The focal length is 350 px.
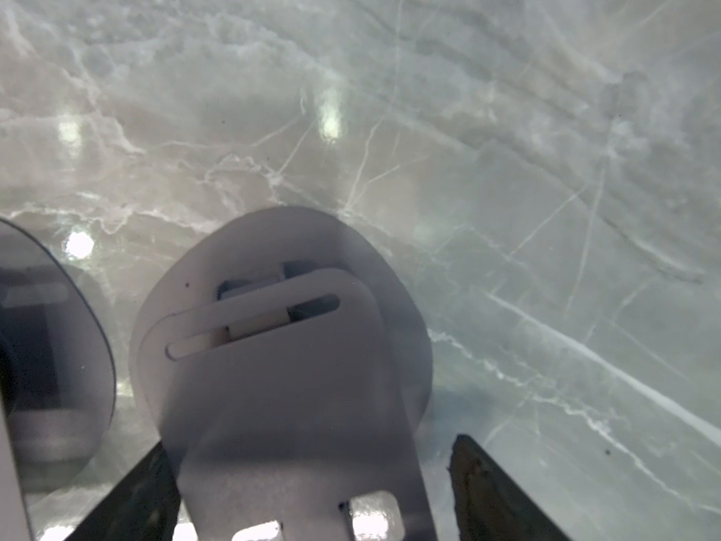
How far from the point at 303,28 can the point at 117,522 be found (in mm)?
115

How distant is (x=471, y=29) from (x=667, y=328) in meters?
0.103

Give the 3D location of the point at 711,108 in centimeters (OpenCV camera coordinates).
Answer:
(10.0, -4.4, 11.4)

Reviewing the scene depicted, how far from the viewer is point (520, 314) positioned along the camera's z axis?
0.374 feet

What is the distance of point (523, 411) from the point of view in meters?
0.118

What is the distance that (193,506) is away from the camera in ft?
0.260

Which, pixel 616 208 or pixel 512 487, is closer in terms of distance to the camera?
pixel 512 487

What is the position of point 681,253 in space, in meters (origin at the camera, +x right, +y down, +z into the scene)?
(0.095, -0.005, 0.119)

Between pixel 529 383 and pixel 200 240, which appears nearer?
pixel 200 240

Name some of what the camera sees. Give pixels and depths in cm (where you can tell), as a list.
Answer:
- desk (561, 164): 11.0 cm
- phone stand (286, 382)

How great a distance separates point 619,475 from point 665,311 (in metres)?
0.050

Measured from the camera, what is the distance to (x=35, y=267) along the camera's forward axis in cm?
8.9

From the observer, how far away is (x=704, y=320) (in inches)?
4.84

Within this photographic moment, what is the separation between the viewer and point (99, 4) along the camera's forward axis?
0.084 metres

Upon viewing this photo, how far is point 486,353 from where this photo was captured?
0.114 meters

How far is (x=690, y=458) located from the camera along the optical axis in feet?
0.423
